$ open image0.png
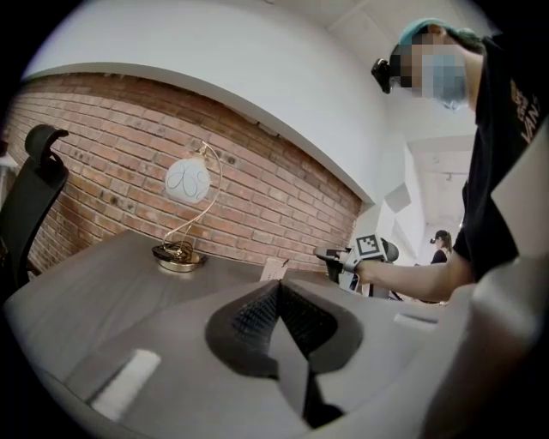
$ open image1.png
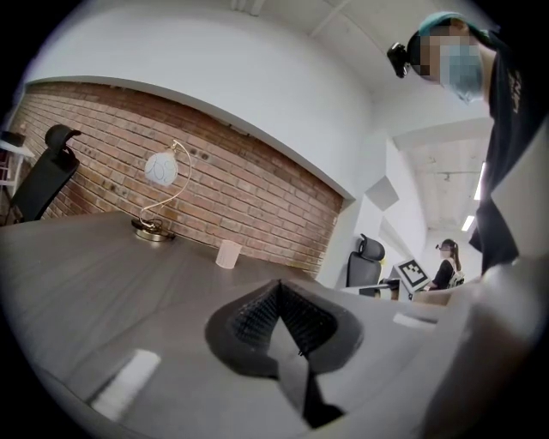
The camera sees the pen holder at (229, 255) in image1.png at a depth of 0.503 m.
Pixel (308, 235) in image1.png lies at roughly 0.938 m from the camera.
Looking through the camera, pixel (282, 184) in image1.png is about 0.821 m away.
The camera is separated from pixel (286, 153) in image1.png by 0.723 m.
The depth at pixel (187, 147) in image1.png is 0.570 m.
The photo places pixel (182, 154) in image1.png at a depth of 0.565 m.
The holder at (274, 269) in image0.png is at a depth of 0.467 m.
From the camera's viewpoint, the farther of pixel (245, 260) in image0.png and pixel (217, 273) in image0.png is pixel (245, 260) in image0.png.
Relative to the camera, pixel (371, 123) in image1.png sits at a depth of 1.032 m.
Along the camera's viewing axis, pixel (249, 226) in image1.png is 0.754 m out.
